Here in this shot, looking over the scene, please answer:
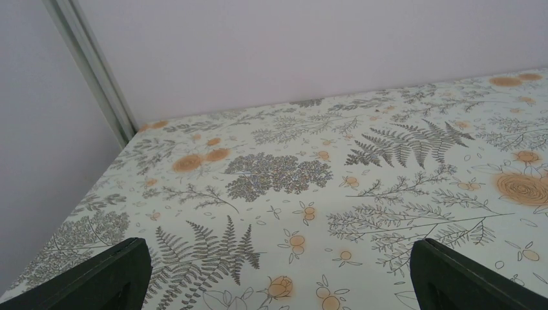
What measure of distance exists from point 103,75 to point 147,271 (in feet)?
1.476

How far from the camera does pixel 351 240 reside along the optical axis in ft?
0.772

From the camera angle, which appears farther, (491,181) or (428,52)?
(428,52)

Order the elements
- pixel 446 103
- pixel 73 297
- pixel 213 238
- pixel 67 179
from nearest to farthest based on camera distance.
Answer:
pixel 73 297
pixel 213 238
pixel 67 179
pixel 446 103

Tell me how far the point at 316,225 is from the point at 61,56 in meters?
0.412

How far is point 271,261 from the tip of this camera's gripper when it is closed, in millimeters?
145

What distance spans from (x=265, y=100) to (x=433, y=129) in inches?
10.48

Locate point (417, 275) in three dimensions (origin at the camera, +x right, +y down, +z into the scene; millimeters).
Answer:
(47, 40, 91)

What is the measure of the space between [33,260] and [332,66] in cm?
45.3

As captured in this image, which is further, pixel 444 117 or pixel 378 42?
pixel 378 42

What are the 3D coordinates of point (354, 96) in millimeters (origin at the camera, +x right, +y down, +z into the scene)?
(133, -97, 468)

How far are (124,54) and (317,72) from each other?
1.029 feet

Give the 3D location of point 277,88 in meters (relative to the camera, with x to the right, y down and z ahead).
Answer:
(0.004, -0.112, 0.480)

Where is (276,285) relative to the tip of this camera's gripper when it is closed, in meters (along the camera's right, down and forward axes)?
(0.000, 0.065, 0.117)

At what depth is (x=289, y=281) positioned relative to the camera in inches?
8.40

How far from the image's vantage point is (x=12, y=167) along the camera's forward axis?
0.985 feet

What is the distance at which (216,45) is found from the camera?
0.439 meters

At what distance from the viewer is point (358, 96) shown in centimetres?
46.6

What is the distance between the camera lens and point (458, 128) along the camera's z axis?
34.8 cm

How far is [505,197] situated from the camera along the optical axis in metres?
0.249

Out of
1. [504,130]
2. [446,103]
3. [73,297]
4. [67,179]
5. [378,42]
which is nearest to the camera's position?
[73,297]

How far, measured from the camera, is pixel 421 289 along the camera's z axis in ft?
0.290

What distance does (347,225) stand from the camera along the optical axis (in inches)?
9.79

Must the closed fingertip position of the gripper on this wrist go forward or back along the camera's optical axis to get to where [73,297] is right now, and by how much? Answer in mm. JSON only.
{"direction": "back", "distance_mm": 33}

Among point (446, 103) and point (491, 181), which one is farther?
point (446, 103)

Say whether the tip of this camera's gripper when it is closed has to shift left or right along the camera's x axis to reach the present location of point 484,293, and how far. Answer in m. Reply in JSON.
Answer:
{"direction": "right", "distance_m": 0.045}

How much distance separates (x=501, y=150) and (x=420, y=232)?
0.520ft
